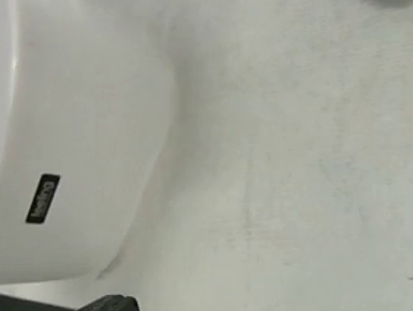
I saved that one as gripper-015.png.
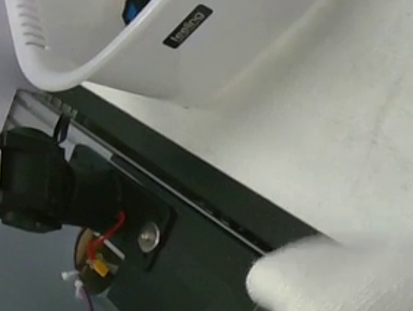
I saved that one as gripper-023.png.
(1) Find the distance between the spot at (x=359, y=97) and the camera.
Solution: Its depth is about 0.449 m.
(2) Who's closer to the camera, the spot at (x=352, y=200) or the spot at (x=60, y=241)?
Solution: The spot at (x=352, y=200), I think.
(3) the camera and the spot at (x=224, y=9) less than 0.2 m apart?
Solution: No
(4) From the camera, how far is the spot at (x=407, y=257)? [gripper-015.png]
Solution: Maybe 0.312 m.
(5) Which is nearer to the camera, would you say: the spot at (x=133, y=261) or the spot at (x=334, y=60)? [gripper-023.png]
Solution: That's the spot at (x=334, y=60).
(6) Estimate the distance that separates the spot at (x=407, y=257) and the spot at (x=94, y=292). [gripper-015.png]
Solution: Around 0.372 m.
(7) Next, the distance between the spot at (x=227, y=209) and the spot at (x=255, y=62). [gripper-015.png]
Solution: Just about 0.113 m.
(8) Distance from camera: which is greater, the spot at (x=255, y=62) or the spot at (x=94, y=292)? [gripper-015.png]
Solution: The spot at (x=94, y=292), by depth.
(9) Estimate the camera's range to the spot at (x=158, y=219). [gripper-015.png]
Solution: 0.521 m or so.
